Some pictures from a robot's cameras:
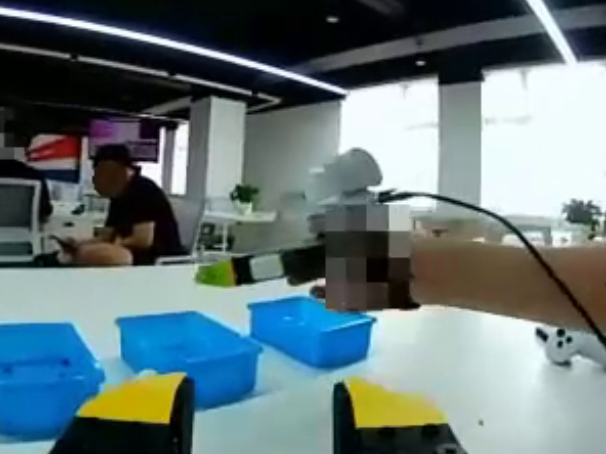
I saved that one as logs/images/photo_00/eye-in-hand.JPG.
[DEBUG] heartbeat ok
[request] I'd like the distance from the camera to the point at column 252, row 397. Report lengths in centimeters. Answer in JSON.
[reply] {"value_cm": 45.5}
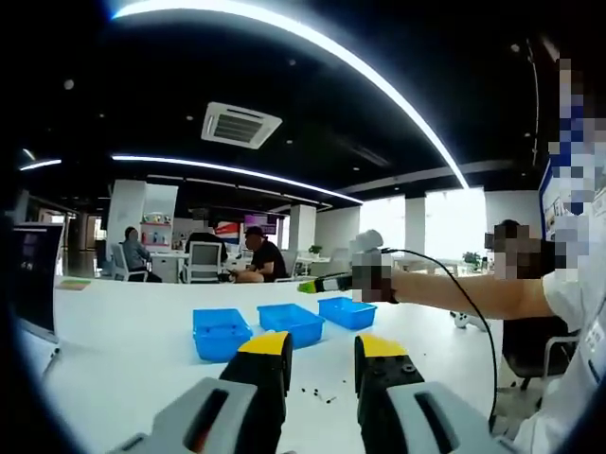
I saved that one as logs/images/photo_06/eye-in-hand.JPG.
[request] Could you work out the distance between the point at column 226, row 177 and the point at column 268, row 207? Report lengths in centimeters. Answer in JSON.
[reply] {"value_cm": 156.7}
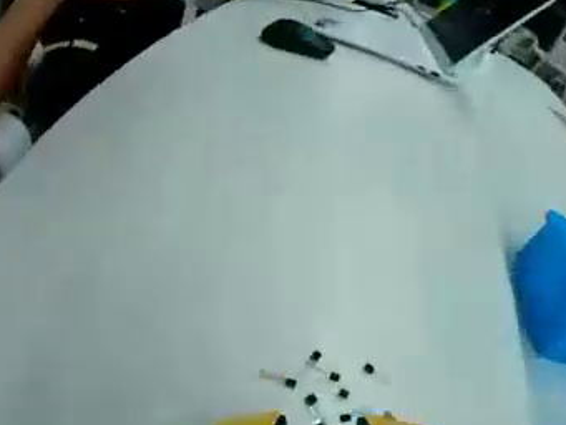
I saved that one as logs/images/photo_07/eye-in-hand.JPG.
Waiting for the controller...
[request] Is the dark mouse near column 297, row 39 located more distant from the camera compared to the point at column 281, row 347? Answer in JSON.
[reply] {"value": true}
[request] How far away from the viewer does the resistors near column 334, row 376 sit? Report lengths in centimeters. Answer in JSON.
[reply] {"value_cm": 16.3}
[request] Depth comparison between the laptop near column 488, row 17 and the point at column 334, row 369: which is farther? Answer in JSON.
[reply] {"value": "laptop near column 488, row 17"}
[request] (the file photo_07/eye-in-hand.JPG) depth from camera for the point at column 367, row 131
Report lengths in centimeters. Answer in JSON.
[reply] {"value_cm": 33.8}
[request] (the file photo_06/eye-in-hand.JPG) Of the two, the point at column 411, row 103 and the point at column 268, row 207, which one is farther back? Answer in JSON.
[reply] {"value": "point at column 268, row 207"}
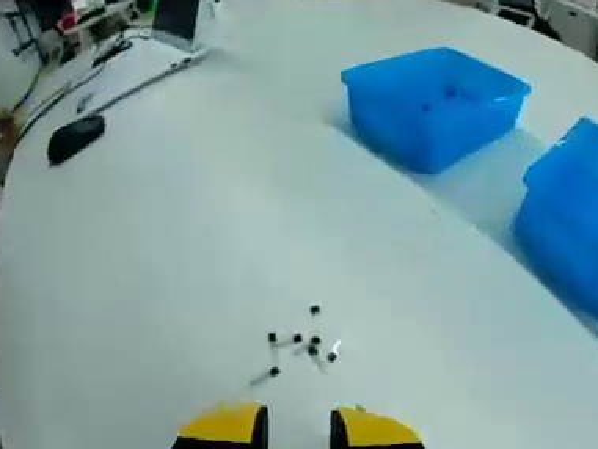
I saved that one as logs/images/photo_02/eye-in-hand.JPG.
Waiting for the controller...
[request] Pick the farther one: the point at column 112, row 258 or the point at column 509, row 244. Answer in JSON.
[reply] {"value": "point at column 112, row 258"}
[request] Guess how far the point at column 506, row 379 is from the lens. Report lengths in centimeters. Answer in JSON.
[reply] {"value_cm": 14.6}
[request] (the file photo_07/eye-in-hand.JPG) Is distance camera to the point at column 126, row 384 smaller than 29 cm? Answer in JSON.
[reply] {"value": true}
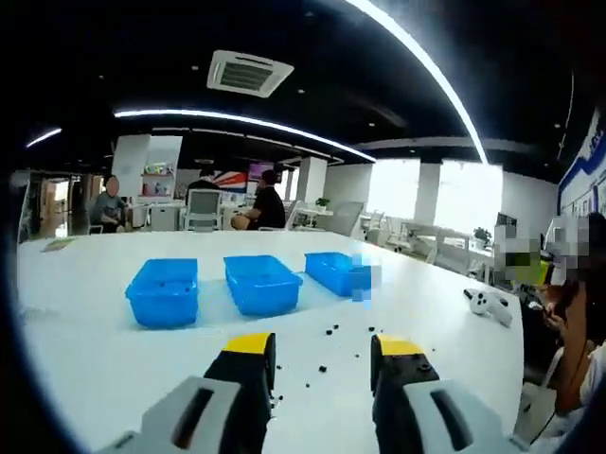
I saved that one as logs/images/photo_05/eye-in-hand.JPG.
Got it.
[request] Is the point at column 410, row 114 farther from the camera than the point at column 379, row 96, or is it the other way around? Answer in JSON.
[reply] {"value": "point at column 410, row 114"}
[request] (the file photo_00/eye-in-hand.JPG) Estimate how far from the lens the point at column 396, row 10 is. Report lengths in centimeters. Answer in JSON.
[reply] {"value_cm": 360.1}
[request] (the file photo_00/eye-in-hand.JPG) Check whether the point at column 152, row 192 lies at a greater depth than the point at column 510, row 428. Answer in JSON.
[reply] {"value": true}
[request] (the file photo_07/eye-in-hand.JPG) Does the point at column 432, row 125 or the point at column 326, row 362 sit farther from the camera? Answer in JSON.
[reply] {"value": "point at column 432, row 125"}
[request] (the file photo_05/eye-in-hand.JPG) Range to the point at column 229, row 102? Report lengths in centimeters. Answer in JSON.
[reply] {"value_cm": 247.0}
